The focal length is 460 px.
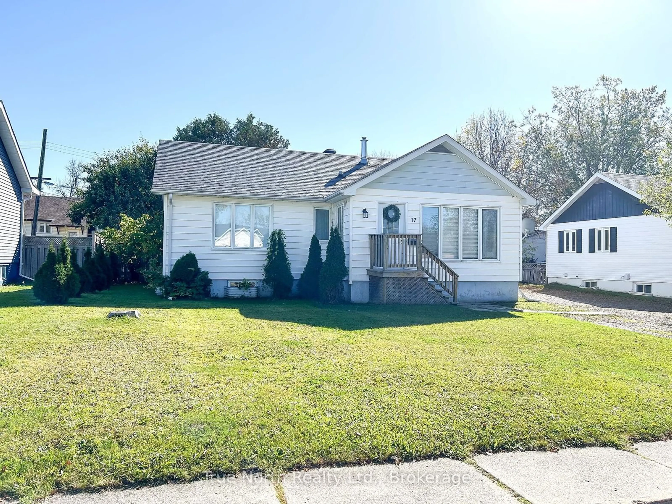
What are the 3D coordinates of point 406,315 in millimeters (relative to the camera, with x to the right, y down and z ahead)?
(1603, 1443, 10383)

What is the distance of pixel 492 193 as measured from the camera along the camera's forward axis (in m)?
13.9

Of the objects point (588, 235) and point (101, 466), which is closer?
point (101, 466)

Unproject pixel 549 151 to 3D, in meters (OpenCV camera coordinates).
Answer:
(16.05, -7.56, 34.25)

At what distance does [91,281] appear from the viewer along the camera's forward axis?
1293 centimetres

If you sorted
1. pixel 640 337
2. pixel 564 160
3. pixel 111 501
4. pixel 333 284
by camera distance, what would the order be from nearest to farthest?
pixel 111 501 → pixel 640 337 → pixel 333 284 → pixel 564 160

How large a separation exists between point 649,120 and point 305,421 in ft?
126

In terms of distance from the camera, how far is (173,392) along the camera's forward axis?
4.56 m

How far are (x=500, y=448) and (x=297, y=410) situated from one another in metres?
1.75

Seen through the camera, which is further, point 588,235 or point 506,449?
point 588,235

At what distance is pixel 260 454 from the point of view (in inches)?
132

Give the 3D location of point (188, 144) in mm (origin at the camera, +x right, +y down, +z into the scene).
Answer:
(-5311, -3868, 16438)

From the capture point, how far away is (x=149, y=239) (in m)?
14.5

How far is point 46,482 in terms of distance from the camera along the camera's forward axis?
9.60ft

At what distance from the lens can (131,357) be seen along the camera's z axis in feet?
19.2

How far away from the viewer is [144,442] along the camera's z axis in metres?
3.47

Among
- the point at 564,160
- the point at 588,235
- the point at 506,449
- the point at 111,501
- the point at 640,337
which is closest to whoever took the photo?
the point at 111,501

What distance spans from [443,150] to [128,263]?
477 inches

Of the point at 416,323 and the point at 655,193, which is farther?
the point at 655,193

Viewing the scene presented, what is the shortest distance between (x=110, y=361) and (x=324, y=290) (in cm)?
727

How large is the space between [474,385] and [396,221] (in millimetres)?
8635

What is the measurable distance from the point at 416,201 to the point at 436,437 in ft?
33.7

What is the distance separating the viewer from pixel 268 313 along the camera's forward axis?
10.1 m
